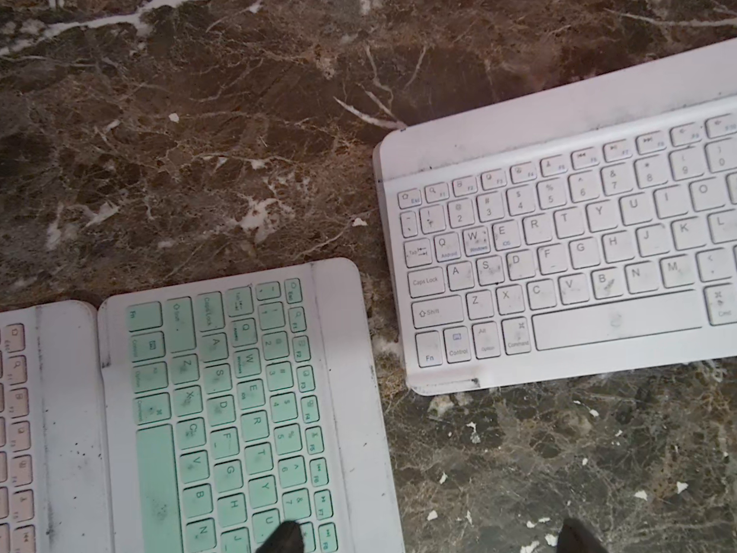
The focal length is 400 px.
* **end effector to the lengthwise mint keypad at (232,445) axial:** 107 mm
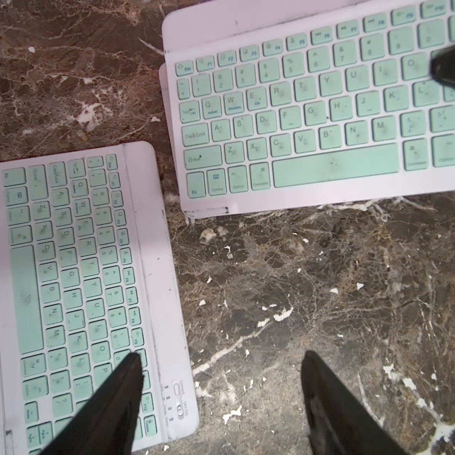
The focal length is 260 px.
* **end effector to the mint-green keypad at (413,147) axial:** 110 mm
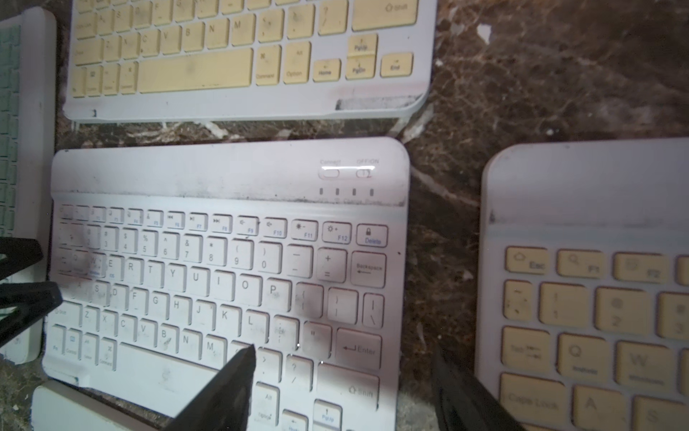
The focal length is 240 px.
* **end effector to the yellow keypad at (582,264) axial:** 11 mm
